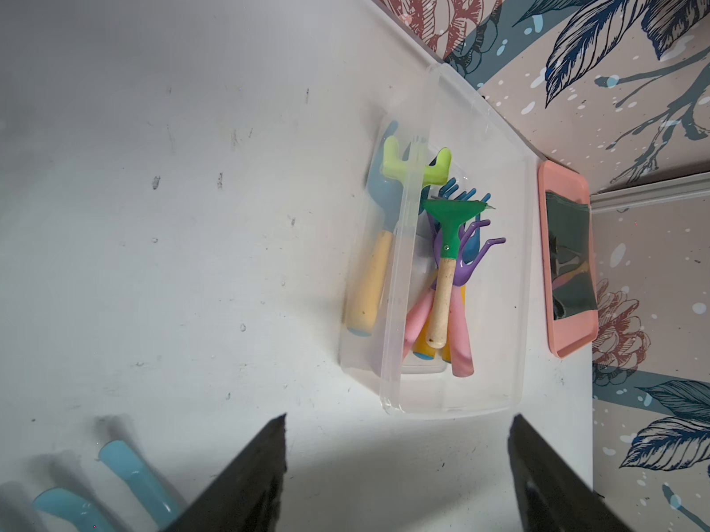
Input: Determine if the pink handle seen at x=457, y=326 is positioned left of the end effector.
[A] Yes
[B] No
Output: B
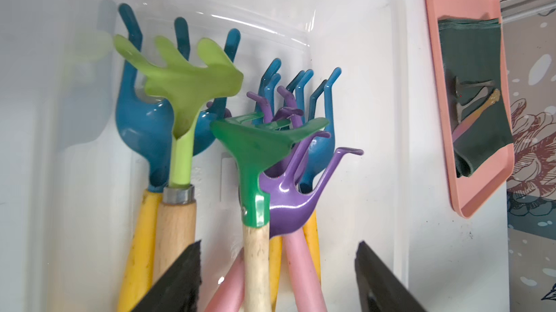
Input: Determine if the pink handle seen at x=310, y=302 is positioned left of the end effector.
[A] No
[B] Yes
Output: A
